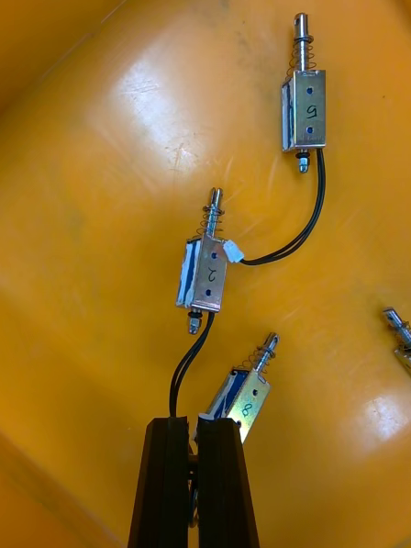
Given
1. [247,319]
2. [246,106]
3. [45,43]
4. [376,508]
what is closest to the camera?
[45,43]

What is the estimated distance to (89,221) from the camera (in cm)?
15.8

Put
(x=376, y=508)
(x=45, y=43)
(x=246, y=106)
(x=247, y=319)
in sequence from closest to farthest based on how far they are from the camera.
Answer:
1. (x=45, y=43)
2. (x=246, y=106)
3. (x=247, y=319)
4. (x=376, y=508)

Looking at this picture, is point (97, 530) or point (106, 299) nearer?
point (106, 299)

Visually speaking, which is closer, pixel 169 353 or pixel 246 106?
pixel 246 106

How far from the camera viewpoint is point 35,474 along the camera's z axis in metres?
0.179

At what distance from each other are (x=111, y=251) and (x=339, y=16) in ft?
0.464

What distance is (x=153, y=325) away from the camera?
17.1 cm

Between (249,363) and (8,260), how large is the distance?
122 millimetres

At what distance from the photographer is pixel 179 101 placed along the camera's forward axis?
0.495 ft

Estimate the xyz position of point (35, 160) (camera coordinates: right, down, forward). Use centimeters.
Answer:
(-7.3, -4.9, 15.1)

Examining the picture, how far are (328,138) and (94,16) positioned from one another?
0.363 ft

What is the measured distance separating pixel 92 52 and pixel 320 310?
0.504 ft

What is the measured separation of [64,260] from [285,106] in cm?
11.7

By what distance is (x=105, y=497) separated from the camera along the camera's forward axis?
18.8 centimetres

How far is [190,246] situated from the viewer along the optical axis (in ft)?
0.484

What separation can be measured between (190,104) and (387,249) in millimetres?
113

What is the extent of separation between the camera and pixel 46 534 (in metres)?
0.165

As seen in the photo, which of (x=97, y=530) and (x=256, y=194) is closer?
(x=256, y=194)

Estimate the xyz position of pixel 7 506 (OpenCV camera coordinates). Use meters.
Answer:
(-0.087, 0.102, 0.159)

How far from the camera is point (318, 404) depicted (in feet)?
0.613

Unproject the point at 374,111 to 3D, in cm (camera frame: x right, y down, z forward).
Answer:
(7.6, -7.3, 15.9)

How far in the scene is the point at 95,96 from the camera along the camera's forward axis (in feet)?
0.484
